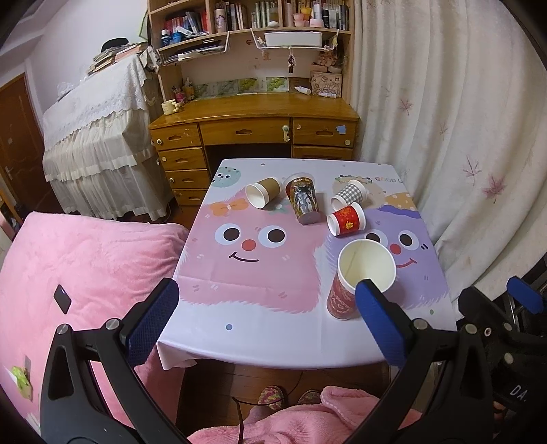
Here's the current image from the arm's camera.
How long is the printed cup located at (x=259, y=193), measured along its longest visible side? 10.3 cm.
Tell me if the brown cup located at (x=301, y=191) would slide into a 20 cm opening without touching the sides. Yes.
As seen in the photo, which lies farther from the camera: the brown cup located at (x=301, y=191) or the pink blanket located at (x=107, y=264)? The pink blanket.
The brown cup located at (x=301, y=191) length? 14.0 cm.
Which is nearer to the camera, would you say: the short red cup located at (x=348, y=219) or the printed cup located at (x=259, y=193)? The short red cup.
